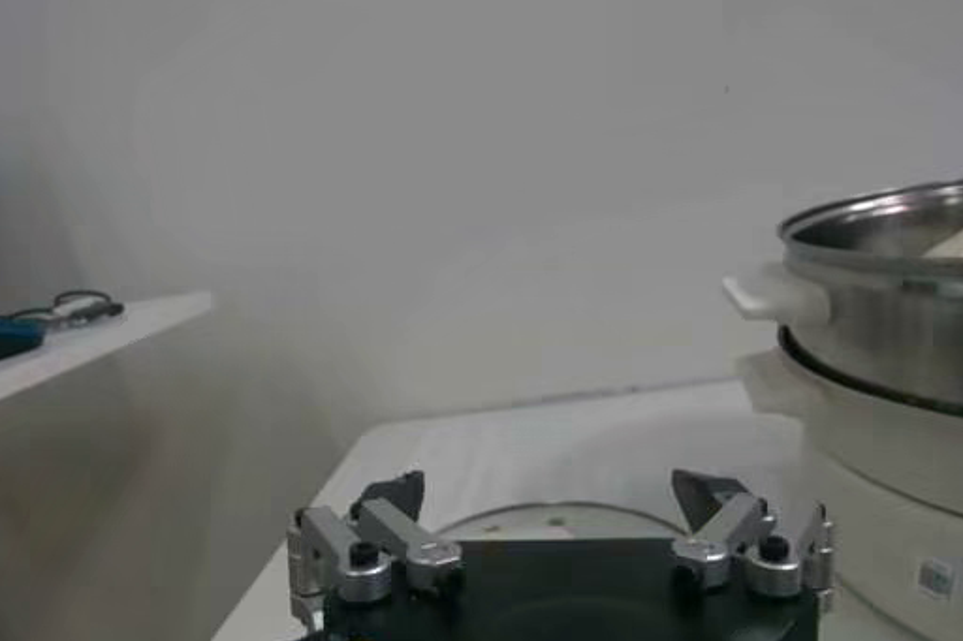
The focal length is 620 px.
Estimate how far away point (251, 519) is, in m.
0.856
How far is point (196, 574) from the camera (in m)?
0.894
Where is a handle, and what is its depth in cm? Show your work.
Position in the image: (772, 296)
Opposite edges: (722, 289), (829, 298)
Size in the image = sqrt((829 - 722)^2 + (298 - 289)^2) = 107 px
Actual size ≈ 6.3 cm
Distance = focal length * actual size / size in the image = 620 * 6.3 / 107 = 36.5 cm
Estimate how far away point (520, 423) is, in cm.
71.3
